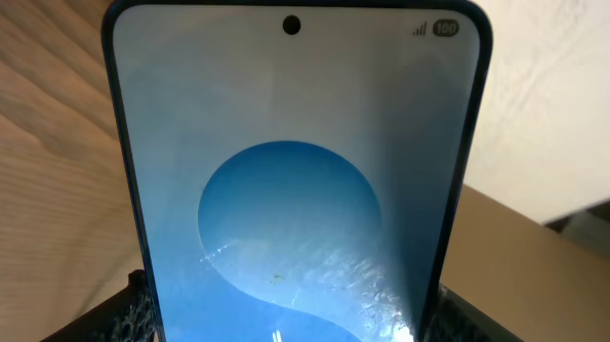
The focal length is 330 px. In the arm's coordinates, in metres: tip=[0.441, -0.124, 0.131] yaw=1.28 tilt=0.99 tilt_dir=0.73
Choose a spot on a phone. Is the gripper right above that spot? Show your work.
Phone: pixel (296, 102)
Going straight down, the gripper lands at: (292, 302)
Gap right in the picture ≈ 0.021 m
Gap up in the picture ≈ 0.050 m
Picture right, in the arm's axes = (cos(yaw), sin(yaw)) = (cos(1.28), sin(1.28)) = (0.287, 0.958)
Picture up, in the arm's axes = (-sin(yaw), cos(yaw)) = (-0.958, 0.287)
Move = gap right * picture right + gap up * picture up = 0.021 * (0.287, 0.958) + 0.050 * (-0.958, 0.287) = (-0.042, 0.034) m
Target = tip + move = (0.441, -0.124) + (-0.042, 0.034) = (0.399, -0.090) m
Length of the move = sqrt((-0.042)^2 + 0.034^2) = 0.054 m
Lined up (within 0.02 m)? 0.054 >= 0.02, so no
